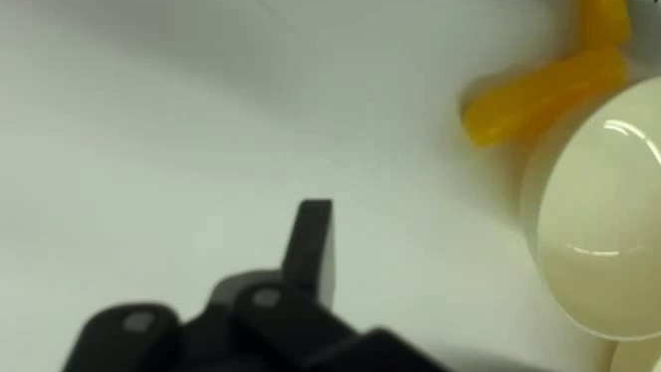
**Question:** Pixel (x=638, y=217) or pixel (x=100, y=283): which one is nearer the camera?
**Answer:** Pixel (x=100, y=283) is nearer.

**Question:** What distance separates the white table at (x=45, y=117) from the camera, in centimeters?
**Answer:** Roughly 19.1cm from the viewpoint.

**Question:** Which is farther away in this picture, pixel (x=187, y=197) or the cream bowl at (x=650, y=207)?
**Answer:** Probably the cream bowl at (x=650, y=207).

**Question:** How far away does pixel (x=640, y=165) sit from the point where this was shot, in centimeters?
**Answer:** It's roughly 23.9cm from the lens.

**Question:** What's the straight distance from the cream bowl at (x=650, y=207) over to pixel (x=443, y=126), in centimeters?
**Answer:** Roughly 8.4cm in a straight line.

